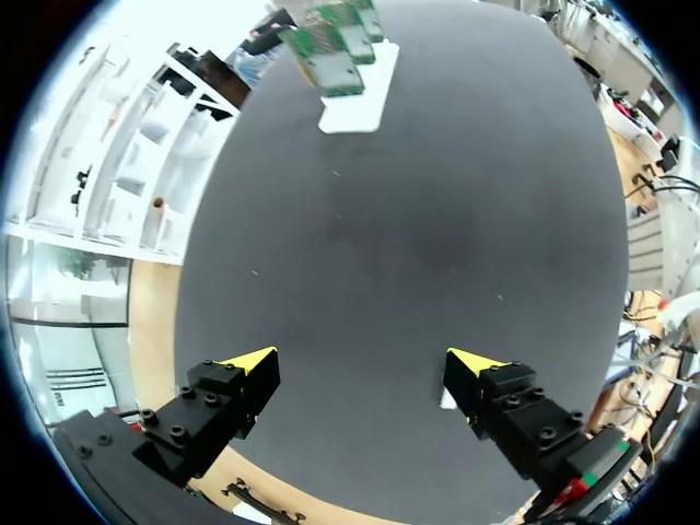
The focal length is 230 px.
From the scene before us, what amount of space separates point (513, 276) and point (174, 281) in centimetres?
206.5

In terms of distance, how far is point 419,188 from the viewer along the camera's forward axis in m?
0.23

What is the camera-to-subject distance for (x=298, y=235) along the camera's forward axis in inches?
10.37

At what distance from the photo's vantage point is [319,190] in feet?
0.86

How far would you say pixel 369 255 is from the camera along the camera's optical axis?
23.7 centimetres

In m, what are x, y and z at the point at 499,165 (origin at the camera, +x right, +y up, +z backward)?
(0.155, 0.114, -0.206)

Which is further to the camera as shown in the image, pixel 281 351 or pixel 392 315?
pixel 281 351

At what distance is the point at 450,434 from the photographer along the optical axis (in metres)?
0.19

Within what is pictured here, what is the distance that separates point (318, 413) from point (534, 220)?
1.071 ft

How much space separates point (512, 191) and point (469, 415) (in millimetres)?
225

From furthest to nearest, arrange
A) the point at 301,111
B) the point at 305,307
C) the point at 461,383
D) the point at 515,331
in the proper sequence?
the point at 301,111 → the point at 305,307 → the point at 515,331 → the point at 461,383

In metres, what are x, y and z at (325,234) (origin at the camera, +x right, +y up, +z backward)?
(-0.039, 0.037, -0.253)

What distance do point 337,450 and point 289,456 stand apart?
0.281ft

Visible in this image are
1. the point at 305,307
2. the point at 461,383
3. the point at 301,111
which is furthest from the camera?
the point at 301,111

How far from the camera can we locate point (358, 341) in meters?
0.23

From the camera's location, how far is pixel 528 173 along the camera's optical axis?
0.19m

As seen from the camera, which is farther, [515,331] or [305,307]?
[305,307]

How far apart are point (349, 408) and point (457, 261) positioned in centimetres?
19.5

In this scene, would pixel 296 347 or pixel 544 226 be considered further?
pixel 296 347

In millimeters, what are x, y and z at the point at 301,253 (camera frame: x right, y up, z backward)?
(-68, 16, -259)

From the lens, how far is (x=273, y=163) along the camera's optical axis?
11.47 inches

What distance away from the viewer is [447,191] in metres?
0.22

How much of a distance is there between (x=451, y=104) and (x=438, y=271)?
22.2 cm
